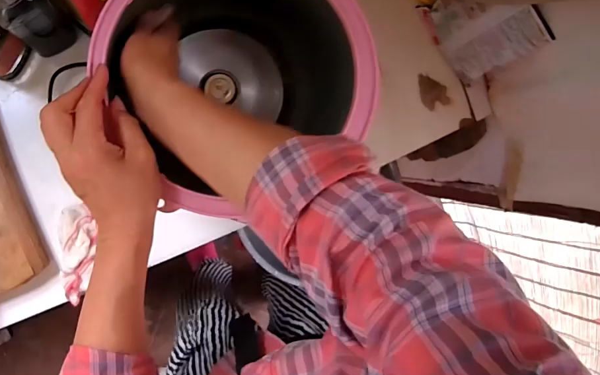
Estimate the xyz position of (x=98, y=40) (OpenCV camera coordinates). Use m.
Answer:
(-0.161, -0.124, 0.291)

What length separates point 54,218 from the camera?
0.47 meters

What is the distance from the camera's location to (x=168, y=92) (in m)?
0.29

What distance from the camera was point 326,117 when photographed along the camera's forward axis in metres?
0.51

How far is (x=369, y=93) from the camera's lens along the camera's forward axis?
0.37 metres

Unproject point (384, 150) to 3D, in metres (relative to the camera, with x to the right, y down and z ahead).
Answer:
(0.132, -0.057, 0.625)

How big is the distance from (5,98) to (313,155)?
1.556 ft

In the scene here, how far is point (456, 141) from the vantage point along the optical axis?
710 millimetres

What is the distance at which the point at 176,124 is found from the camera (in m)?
0.29

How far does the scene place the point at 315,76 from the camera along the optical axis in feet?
1.64

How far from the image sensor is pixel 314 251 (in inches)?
9.47

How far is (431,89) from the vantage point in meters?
0.62

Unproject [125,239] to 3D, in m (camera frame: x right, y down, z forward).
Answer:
(-0.127, 0.038, 0.277)
